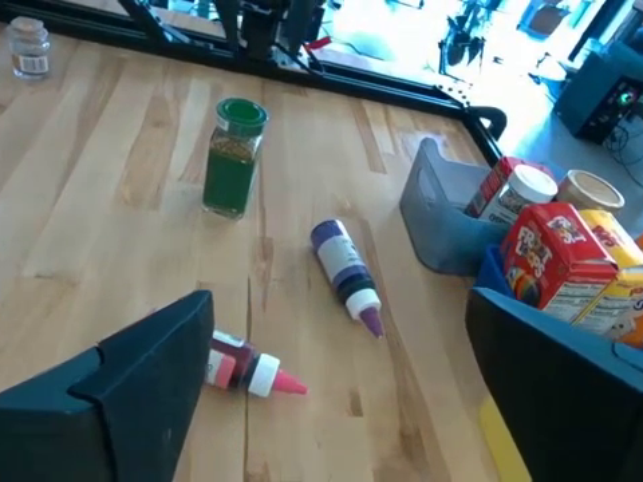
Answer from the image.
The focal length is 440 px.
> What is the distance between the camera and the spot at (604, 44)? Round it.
~327 centimeters
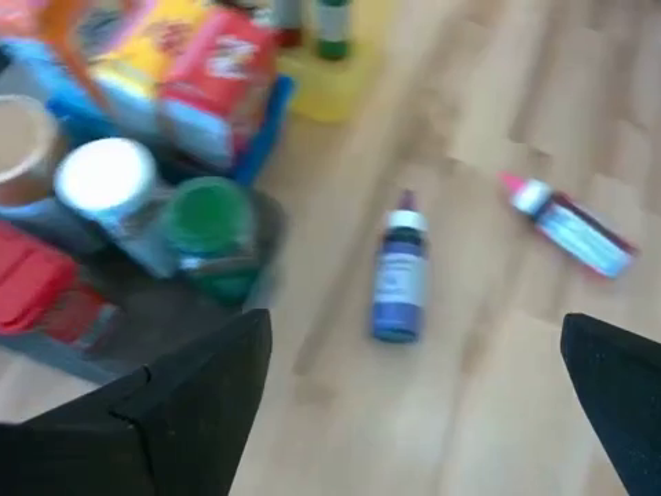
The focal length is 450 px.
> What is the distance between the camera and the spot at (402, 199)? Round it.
~37 centimeters
